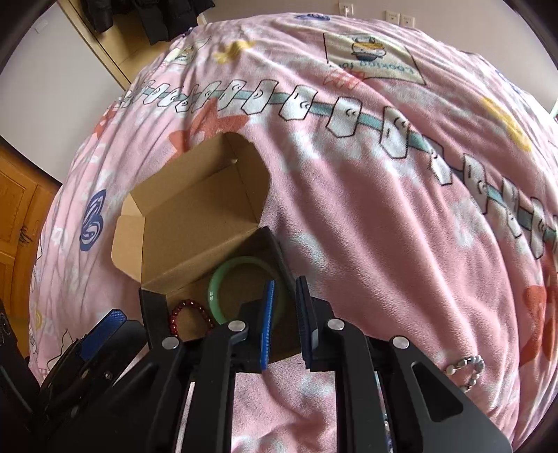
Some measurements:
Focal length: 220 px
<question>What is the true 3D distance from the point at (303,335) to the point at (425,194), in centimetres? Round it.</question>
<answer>18 cm</answer>
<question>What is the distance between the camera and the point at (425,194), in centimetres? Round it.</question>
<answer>17 cm</answer>
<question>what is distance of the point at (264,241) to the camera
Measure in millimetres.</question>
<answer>187 mm</answer>
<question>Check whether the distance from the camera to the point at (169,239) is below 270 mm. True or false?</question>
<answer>true</answer>
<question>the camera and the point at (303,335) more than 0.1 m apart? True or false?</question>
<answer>false</answer>
